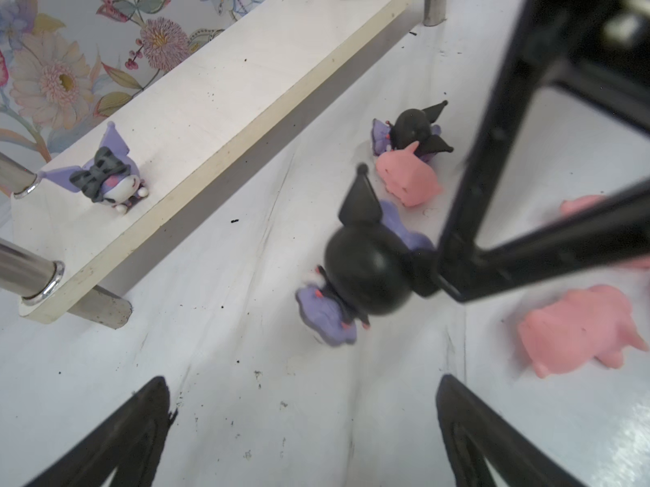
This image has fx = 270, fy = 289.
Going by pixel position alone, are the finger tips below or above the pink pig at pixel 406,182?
Below.
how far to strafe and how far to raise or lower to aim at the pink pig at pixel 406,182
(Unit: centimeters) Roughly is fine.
Right 7 centimeters / up 3 centimeters.
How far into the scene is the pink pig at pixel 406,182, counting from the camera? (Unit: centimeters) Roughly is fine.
Approx. 19 centimeters.
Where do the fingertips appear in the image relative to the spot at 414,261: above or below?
Below.
